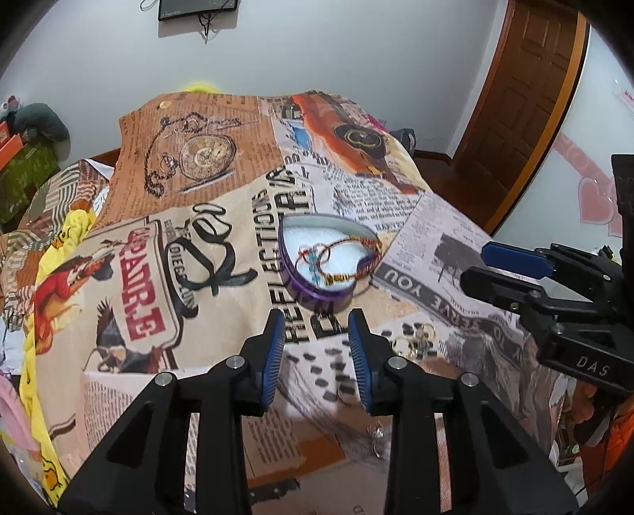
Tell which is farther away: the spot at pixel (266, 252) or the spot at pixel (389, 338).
the spot at pixel (266, 252)

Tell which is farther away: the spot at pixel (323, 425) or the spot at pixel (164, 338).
the spot at pixel (164, 338)

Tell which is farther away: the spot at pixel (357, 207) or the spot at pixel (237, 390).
the spot at pixel (357, 207)

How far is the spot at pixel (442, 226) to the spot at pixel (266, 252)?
24.6 cm

